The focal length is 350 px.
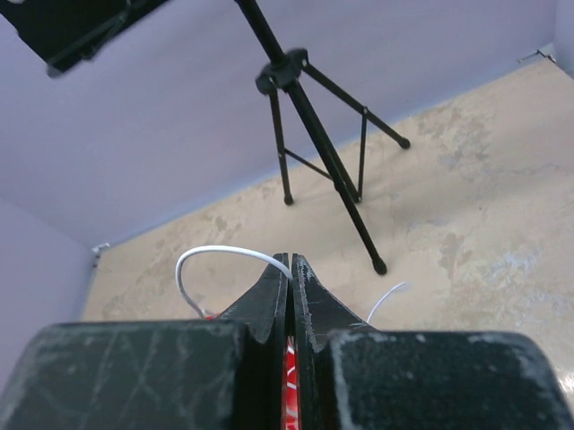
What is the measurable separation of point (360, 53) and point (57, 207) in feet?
2.598

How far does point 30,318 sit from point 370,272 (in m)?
0.770

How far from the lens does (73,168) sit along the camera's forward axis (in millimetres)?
783

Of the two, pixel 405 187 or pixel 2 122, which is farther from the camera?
pixel 2 122

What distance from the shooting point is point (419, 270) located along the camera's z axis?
0.521 metres

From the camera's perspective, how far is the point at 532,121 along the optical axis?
57.1 cm

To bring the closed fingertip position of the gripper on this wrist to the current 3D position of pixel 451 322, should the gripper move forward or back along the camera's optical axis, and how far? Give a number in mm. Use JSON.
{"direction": "forward", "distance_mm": 311}

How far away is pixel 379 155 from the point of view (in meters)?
0.684

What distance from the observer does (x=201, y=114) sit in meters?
0.711

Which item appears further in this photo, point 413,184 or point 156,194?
point 156,194

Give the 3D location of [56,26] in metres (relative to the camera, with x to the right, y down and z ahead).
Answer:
(-0.226, -0.184, 0.330)

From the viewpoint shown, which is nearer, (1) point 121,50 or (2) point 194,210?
(1) point 121,50

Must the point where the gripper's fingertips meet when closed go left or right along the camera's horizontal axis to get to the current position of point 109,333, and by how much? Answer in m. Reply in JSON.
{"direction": "left", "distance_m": 0.016}

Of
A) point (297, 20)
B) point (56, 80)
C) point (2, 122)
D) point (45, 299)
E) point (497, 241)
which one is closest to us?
point (497, 241)

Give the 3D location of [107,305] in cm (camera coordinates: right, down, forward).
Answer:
(-43.4, 19.6, 81.2)

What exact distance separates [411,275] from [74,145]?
0.716m

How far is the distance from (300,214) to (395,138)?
8.86 inches

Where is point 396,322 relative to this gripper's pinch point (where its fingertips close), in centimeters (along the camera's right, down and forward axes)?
(14.6, 12.6, 34.4)

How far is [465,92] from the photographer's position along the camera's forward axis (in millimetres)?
674

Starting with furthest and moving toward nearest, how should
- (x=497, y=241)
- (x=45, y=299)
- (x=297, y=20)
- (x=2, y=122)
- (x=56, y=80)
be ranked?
1. (x=45, y=299)
2. (x=2, y=122)
3. (x=56, y=80)
4. (x=297, y=20)
5. (x=497, y=241)

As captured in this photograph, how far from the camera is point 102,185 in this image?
2.717ft

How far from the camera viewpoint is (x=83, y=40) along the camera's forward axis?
0.336m

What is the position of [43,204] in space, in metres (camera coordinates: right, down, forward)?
(-0.615, -0.039, 0.856)

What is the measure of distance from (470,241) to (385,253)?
12.5cm

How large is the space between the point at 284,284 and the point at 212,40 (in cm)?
61.8

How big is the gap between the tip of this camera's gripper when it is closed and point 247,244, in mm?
572

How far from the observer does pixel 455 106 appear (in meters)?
0.666
